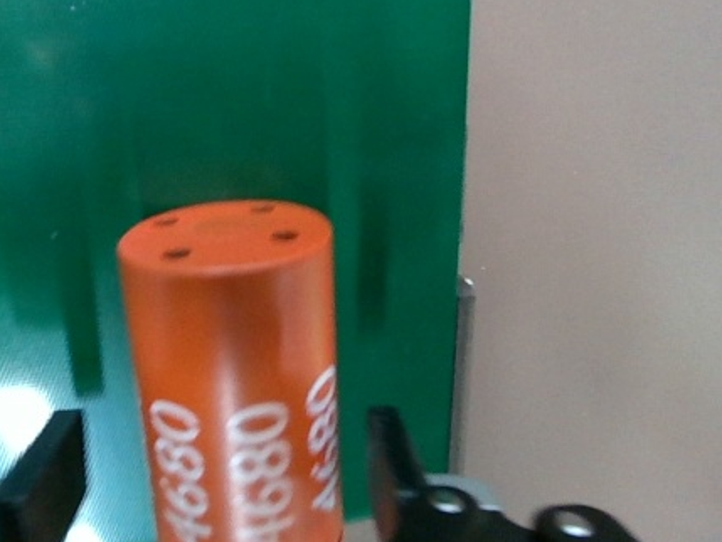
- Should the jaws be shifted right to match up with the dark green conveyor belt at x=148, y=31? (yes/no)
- no
